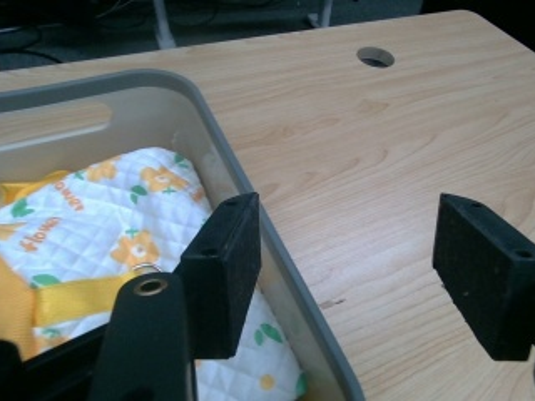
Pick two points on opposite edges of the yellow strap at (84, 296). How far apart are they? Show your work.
True size ≈ 1.9 cm
Edge pixels: (81, 281), (89, 315)
Apparent size = sqrt((89 - 81)^2 + (315 - 281)^2) = 35 px
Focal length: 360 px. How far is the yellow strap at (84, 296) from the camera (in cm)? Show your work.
Distance from the camera = focal length * true size / apparent size = 360 * 1.9 / 35 = 19.5 cm
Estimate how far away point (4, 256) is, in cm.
18.4
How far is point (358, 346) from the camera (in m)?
0.237
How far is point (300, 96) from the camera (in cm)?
39.4
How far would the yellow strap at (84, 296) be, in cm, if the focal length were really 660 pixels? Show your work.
Distance from the camera = focal length * true size / apparent size = 660 * 1.9 / 35 = 35.8 cm
